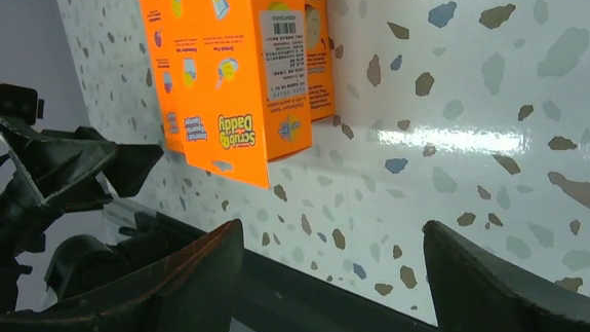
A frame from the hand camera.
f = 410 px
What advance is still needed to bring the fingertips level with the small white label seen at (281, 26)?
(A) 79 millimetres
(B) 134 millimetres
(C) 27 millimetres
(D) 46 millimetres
B
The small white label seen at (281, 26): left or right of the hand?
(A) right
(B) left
B
